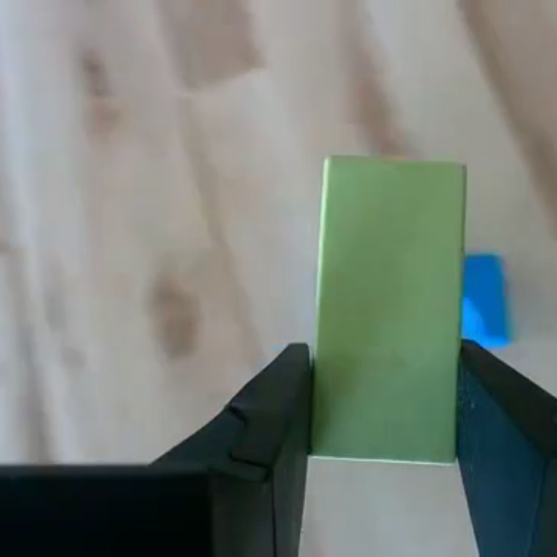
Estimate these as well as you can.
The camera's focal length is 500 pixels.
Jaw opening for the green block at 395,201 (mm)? Probably around 27 millimetres.
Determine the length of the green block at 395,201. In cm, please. Approximately 5.7 centimetres.
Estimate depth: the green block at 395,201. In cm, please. About 9.8 centimetres.
